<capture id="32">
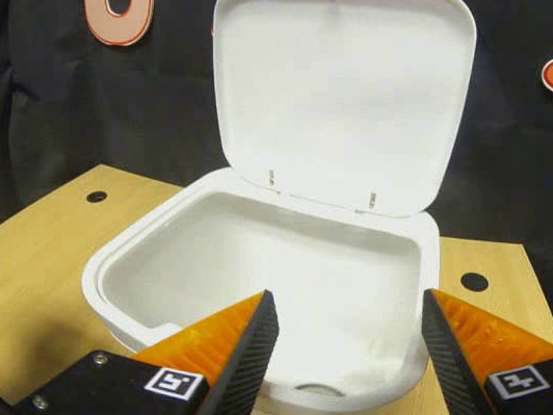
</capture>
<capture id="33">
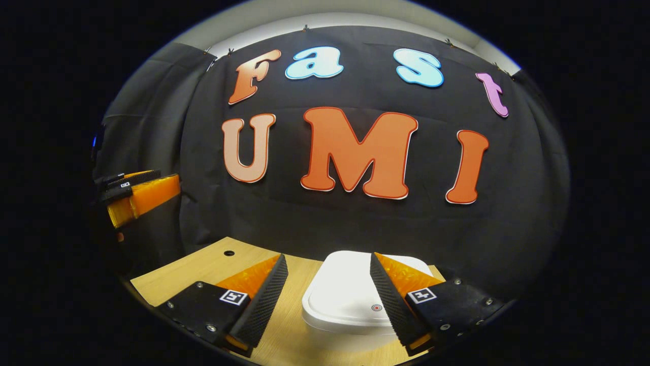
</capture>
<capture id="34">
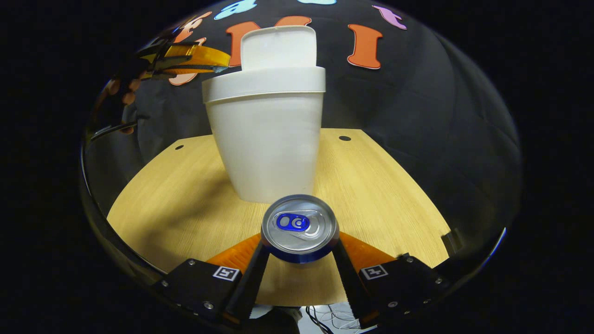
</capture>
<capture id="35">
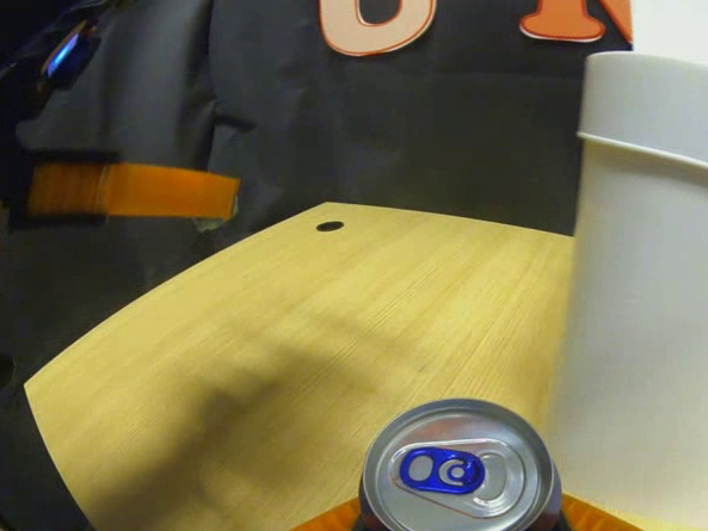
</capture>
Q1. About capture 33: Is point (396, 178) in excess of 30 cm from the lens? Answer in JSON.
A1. {"answer": true}

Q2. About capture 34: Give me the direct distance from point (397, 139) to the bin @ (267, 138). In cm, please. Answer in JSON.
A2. {"answer_cm": 67.8}

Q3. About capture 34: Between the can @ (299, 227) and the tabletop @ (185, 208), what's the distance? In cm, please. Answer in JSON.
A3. {"answer_cm": 31.7}

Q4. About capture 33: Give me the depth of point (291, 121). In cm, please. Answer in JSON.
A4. {"answer_cm": 48.8}

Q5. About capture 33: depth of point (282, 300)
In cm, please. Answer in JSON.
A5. {"answer_cm": 37.6}

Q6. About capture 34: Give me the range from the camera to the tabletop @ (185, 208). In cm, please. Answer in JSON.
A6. {"answer_cm": 26.8}

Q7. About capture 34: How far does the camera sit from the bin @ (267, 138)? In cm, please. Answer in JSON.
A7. {"answer_cm": 20.8}

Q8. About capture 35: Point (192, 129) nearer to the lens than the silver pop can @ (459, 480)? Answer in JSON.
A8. {"answer": false}

